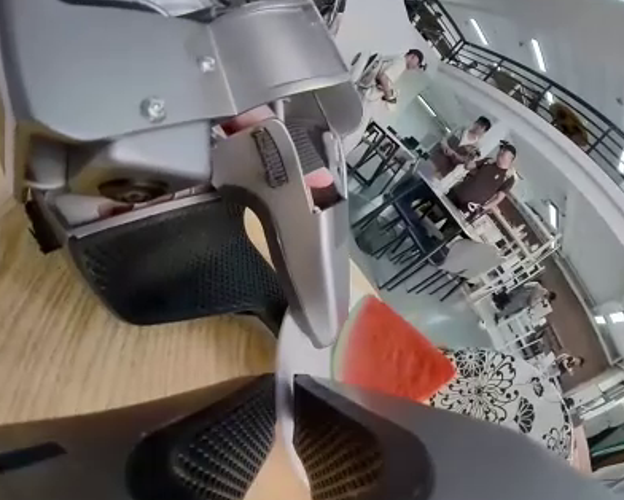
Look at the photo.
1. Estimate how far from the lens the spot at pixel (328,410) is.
~0.064 meters
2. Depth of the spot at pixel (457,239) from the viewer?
~1.455 meters
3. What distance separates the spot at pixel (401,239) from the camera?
~1.998 meters
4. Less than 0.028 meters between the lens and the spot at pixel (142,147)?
No
